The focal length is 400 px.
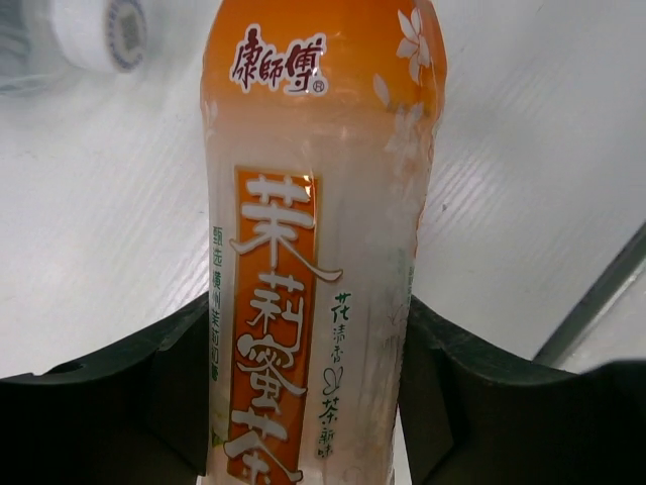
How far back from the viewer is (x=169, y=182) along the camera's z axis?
18.2 cm

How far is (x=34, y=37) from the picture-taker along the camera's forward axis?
0.175 meters

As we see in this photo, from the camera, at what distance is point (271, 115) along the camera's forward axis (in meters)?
0.080

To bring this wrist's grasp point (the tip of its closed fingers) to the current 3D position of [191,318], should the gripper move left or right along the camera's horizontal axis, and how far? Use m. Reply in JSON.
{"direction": "left", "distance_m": 0.030}

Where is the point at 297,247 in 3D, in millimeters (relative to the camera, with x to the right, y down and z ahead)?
(-6, 0, 84)

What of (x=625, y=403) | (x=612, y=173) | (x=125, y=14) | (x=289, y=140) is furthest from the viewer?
(x=612, y=173)

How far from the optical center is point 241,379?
0.092m

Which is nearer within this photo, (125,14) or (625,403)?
(625,403)

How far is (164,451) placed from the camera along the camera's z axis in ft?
0.275

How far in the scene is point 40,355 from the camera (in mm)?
196

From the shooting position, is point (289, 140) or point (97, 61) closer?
point (289, 140)

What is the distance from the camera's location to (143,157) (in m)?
0.181

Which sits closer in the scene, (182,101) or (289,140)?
(289,140)

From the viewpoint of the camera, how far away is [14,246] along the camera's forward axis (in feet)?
0.618

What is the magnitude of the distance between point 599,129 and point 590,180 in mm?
22

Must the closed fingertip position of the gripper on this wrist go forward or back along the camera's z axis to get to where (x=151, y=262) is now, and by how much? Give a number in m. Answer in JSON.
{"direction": "forward", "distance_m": 0.038}

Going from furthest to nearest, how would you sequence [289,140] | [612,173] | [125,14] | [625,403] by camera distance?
1. [612,173]
2. [125,14]
3. [289,140]
4. [625,403]

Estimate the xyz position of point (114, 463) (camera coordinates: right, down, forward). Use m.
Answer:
(-0.036, 0.037, 0.067)

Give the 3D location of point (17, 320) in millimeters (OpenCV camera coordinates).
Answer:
(-153, 36, 194)

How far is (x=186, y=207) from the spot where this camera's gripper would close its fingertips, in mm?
77

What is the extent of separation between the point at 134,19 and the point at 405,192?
0.126 metres

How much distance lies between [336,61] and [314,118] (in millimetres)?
12

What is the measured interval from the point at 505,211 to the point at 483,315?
0.163 feet

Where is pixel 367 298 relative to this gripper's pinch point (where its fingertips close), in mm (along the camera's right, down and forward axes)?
(15, -5, -60)

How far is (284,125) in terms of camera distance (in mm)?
79

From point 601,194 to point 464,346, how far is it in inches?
5.46

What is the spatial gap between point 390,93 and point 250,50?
3.0 cm
